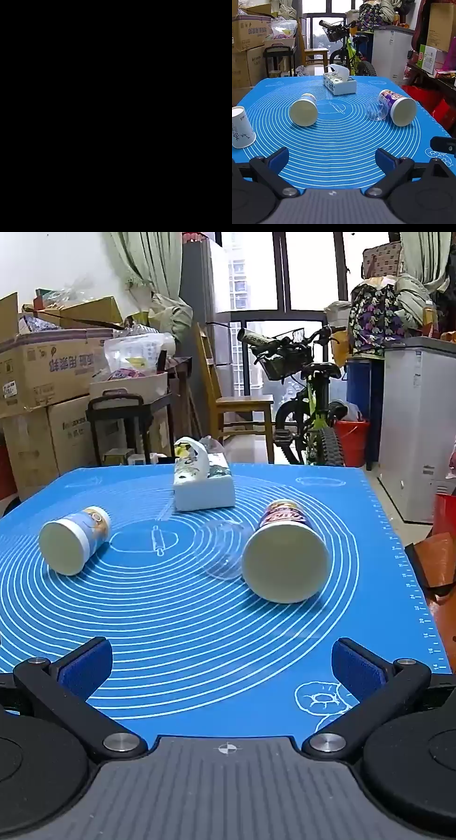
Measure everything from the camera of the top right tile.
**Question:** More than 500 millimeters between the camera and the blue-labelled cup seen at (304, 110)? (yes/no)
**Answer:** no

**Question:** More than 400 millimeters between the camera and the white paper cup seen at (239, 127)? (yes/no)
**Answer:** no

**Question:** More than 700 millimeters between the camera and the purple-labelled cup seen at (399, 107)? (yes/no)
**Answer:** no

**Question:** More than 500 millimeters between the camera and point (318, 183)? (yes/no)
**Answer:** no

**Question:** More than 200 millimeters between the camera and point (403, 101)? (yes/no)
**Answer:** yes

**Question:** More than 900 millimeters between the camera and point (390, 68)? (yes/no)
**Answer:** yes

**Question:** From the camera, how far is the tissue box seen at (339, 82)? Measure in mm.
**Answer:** 492

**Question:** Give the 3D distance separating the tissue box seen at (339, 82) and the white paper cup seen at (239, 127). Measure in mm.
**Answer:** 346

